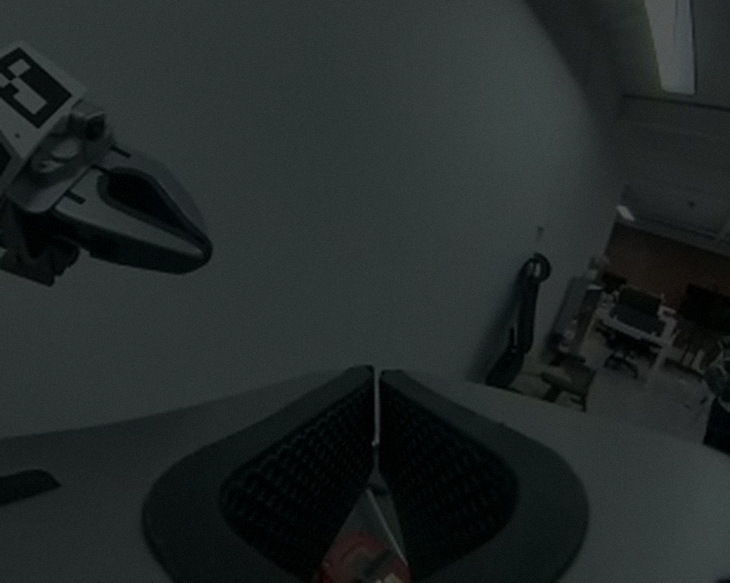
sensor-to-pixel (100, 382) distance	79.8 centimetres.
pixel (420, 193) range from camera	117.4 centimetres.
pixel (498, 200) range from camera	151.4 centimetres.
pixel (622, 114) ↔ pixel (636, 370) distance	428.6 centimetres.
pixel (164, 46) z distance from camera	54.2 centimetres.
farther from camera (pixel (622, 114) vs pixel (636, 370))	Pixel (636, 370).
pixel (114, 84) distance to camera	52.8 centimetres.
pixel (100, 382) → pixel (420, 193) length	108.2 centimetres.
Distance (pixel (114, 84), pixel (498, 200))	147.2 centimetres.
